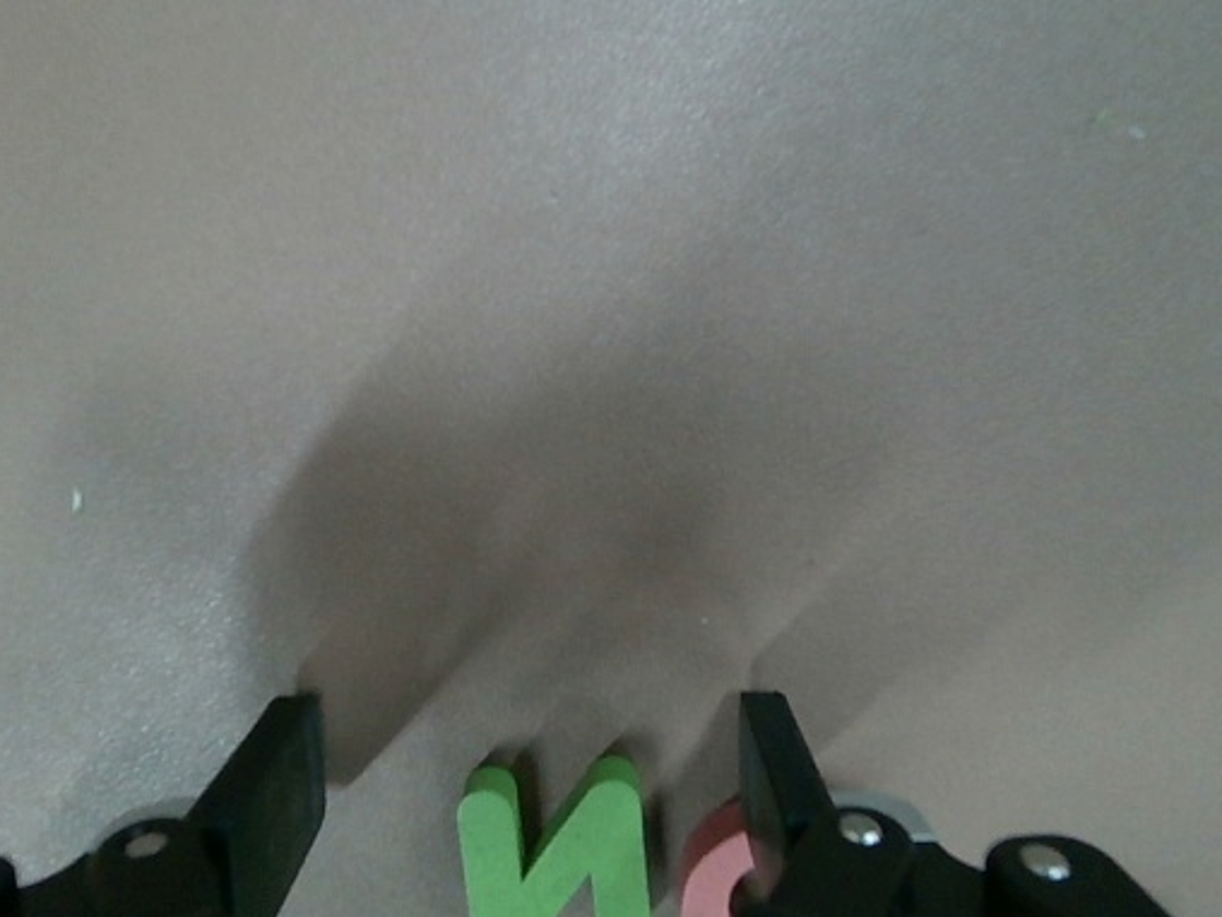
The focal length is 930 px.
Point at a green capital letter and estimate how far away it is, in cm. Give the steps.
Position in the image: (592, 843)
Opposite edges: (466, 868), (646, 854)
Span in the image = √((646 - 466)² + (868 - 854)²) = 181 px
Real span ≈ 3.0 cm
Distance from the camera = focal length × real span / span in the image = 930 × 3.0 / 181 = 15.4 cm
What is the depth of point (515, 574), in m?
0.151
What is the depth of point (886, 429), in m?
0.149
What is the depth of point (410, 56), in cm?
14.1
